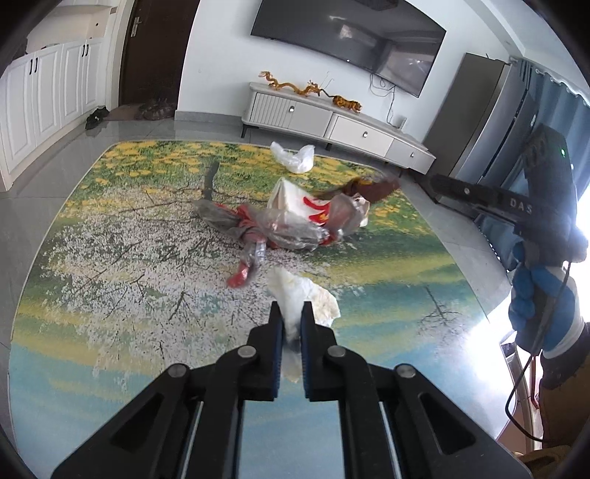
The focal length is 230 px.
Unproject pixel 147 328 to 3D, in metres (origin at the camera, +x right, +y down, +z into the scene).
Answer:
(-0.105, 0.058, 0.133)

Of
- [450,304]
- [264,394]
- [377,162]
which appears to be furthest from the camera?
[377,162]

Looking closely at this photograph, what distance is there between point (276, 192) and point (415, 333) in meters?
0.21

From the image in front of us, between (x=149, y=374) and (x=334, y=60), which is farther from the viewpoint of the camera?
(x=334, y=60)

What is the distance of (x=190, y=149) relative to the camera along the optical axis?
32.3 centimetres

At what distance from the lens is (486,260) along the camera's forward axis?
1.50 metres

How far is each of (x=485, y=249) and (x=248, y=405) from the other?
248.2 cm

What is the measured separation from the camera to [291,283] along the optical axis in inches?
5.31

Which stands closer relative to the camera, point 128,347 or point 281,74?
point 128,347

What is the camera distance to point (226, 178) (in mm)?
287

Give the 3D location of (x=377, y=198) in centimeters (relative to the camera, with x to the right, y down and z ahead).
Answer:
(10.1, -5.9, 25.0)

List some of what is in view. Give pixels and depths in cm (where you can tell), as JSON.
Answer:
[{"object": "clear empty bag", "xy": [295, 158]}, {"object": "wrapper", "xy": [369, 186], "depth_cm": 24.8}, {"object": "flower-print table", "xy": [111, 258], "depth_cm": 15.7}, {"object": "crumpled white tissue", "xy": [304, 295]}]

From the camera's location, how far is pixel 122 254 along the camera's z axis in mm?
165

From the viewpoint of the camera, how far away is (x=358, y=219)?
21.5 centimetres

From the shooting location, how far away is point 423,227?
1.174 ft

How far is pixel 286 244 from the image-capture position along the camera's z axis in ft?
0.72

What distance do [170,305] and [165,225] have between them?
91mm

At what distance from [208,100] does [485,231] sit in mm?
3071
